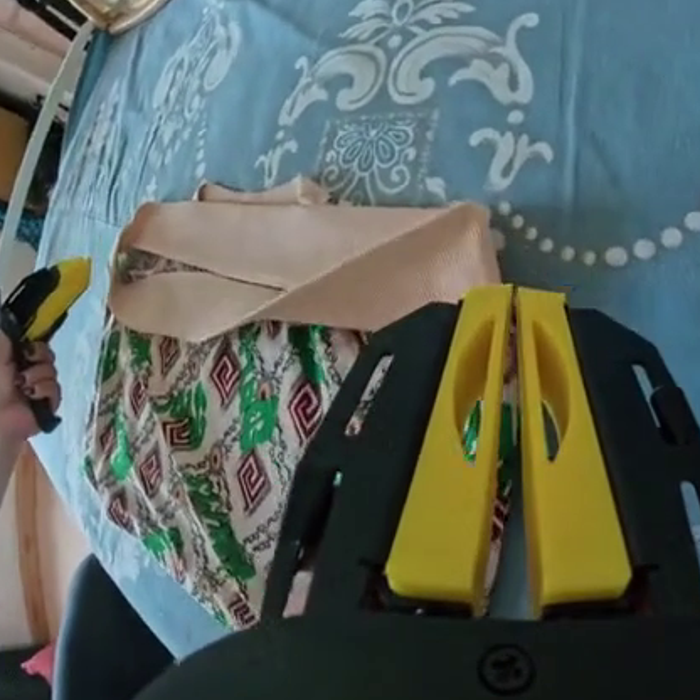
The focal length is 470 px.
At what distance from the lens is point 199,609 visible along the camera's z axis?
0.547 meters

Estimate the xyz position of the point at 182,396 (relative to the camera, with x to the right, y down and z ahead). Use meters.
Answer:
(-0.213, 0.058, 0.597)

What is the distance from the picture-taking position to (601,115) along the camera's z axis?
279 millimetres

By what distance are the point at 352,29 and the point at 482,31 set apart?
0.187 metres

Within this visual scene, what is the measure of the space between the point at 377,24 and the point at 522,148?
0.265 metres

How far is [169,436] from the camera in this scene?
23.24 inches

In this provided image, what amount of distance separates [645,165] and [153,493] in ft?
2.189

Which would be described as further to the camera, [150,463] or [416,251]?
[150,463]

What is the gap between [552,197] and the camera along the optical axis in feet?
0.989

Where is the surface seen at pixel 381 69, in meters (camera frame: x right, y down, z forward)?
(0.017, -0.286, 0.439)

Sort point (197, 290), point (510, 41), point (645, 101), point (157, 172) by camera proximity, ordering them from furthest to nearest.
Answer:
point (157, 172) → point (197, 290) → point (510, 41) → point (645, 101)

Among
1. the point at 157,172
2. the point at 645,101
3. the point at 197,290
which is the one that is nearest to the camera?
the point at 645,101

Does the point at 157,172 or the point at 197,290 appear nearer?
the point at 197,290

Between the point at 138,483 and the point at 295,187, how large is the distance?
455mm

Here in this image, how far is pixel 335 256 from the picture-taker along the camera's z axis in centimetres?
42.4

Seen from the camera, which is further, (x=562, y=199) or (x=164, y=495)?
(x=164, y=495)

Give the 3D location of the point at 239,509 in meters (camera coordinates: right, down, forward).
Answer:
(-0.123, 0.166, 0.499)

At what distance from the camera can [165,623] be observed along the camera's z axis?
0.608m

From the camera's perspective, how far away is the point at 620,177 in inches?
10.54

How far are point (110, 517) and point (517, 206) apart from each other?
715mm

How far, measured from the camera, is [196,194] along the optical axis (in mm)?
635

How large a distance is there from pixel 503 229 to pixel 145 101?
91.9 centimetres

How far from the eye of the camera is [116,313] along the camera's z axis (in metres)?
0.717
